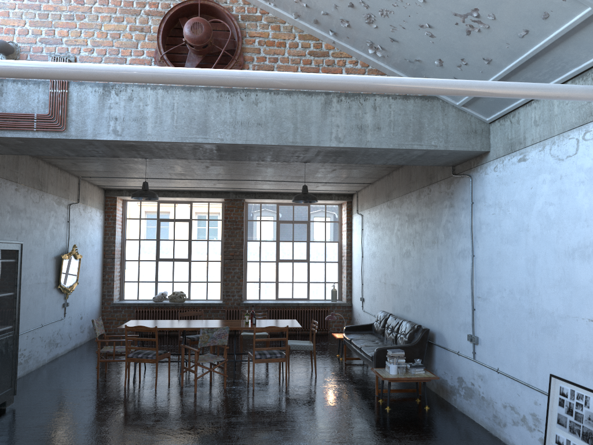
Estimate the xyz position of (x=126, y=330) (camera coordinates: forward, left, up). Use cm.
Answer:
(825, 273, -173)

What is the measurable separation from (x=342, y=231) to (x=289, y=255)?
1708mm

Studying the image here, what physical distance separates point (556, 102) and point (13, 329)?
292 inches

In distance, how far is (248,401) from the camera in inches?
294

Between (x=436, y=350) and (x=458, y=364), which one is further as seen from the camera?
(x=436, y=350)

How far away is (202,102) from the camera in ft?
19.8

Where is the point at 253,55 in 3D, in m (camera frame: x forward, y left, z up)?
(6.24, 0.52, 2.02)

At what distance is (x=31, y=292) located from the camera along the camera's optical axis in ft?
30.3

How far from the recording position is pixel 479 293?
657cm

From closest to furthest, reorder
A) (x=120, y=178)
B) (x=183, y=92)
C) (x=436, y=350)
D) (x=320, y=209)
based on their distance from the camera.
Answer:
(x=183, y=92) < (x=436, y=350) < (x=120, y=178) < (x=320, y=209)

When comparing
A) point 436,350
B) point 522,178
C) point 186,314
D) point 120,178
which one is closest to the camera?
point 522,178

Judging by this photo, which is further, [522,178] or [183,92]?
[183,92]

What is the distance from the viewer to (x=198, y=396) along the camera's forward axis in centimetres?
774

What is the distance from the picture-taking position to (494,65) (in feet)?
17.0

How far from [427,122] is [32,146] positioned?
191 inches

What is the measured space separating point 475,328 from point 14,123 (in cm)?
611

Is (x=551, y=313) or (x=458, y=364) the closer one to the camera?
(x=551, y=313)

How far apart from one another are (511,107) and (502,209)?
116cm

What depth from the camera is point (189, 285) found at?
1481cm

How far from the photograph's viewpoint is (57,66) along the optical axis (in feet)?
9.05

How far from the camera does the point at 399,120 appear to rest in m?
6.25

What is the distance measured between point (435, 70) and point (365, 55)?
0.90 meters

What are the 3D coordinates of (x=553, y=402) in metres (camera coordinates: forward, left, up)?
(4.90, -2.46, -1.72)
